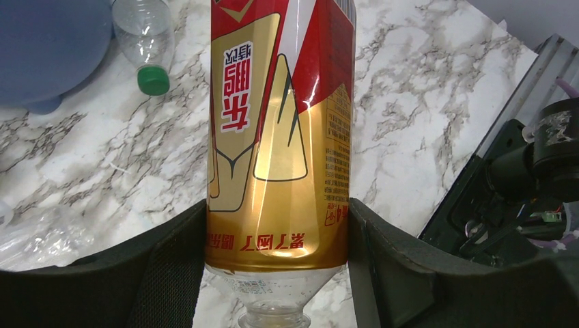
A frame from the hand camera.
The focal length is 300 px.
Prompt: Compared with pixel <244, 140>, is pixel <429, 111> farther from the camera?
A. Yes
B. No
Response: A.

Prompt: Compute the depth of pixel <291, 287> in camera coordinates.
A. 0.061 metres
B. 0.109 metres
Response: B.

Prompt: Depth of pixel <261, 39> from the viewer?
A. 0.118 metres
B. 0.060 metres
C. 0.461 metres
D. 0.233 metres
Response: A.

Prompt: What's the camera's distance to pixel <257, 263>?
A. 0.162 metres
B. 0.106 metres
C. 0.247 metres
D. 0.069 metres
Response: B.

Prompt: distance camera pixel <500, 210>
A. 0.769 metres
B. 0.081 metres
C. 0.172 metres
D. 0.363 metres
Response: D.

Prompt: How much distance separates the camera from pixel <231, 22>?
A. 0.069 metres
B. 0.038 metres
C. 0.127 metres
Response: C.

